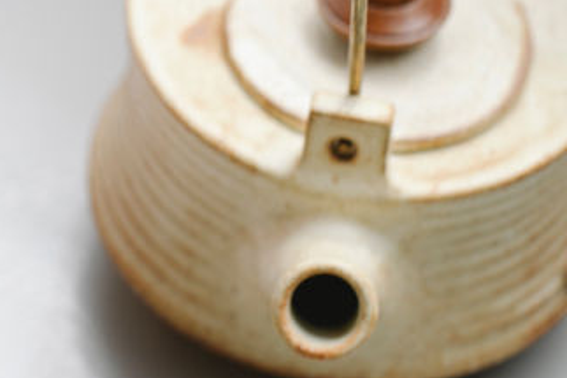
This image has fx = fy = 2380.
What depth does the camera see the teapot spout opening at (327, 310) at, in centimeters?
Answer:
55 centimetres
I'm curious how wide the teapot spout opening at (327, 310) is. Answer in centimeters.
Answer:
2 centimetres
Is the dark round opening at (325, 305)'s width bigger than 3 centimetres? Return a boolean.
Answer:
false
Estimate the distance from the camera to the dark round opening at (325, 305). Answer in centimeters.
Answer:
56 centimetres
